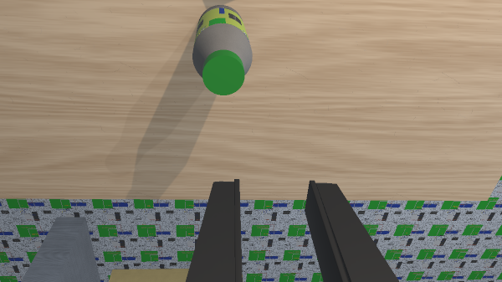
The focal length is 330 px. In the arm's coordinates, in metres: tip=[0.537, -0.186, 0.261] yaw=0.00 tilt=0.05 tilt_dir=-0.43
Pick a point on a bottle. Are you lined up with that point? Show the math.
Bottle: pixel (222, 50)
Where the gripper would land: (235, 26)
Error right in the image ≈ -0.012 m
Error up in the image ≈ -0.007 m
Image right, in the arm's axes = (cos(yaw), sin(yaw)) = (cos(0.00), sin(0.00)) = (1.000, 0.000)
Image up, in the arm's axes = (-sin(yaw), cos(yaw)) = (0.000, 1.000)
Move = error right × image right + error up × image up = -0.012 × (1.000, 0.000) + (-0.007) × (0.000, 1.000) = (-0.012, -0.007) m
Goal = tip + move = (0.537, -0.186) + (-0.012, -0.007) = (0.525, -0.193) m
Length of the move = √((-0.012)² + (-0.007)²) = 0.014 m
Lined up (within 0.02 m)? 0.014 < 0.02, so yes
